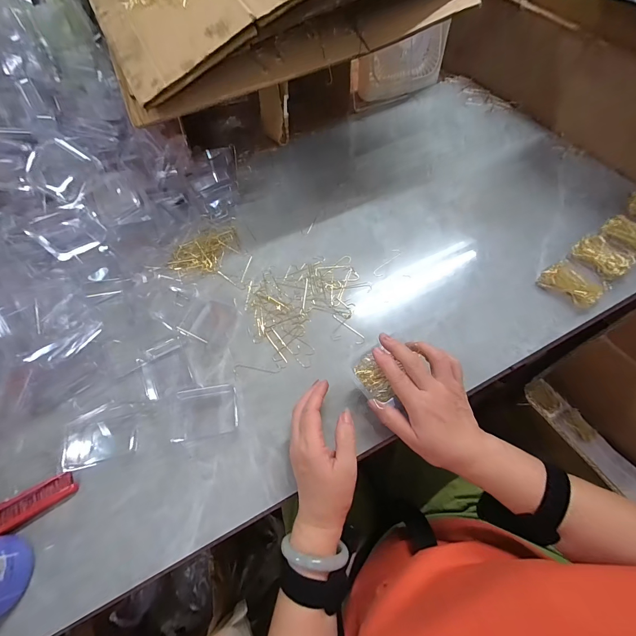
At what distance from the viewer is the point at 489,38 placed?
687mm

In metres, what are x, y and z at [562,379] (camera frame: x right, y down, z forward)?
(0.624, 0.156, 0.808)

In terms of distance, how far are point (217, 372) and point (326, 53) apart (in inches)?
18.70

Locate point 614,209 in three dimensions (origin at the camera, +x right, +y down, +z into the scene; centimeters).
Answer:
(50.2, -18.4, 53.6)

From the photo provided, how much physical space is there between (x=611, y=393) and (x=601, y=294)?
436 mm

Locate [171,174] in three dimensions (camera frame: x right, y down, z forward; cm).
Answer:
(-26.2, -25.6, 56.4)

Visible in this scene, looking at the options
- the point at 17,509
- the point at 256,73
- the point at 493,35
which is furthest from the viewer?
the point at 493,35

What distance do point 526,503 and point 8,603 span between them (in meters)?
0.52

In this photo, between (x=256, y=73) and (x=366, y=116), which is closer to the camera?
(x=256, y=73)

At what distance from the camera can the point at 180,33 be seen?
0.41 metres

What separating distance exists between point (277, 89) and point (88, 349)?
1.804 ft

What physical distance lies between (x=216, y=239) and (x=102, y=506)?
0.40m

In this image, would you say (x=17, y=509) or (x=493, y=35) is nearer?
(x=17, y=509)

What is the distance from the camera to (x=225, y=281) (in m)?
0.50

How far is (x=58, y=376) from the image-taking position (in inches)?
16.75

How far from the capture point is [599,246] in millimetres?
480

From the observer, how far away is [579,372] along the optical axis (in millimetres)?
763

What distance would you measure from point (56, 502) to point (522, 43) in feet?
3.52

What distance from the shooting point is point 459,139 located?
0.65 metres

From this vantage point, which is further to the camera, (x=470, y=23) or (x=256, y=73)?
(x=470, y=23)

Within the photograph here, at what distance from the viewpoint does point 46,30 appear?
580 millimetres

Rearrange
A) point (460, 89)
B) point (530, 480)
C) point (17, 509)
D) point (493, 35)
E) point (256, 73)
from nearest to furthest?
point (530, 480) → point (17, 509) → point (256, 73) → point (493, 35) → point (460, 89)

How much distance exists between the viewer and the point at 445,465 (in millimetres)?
333
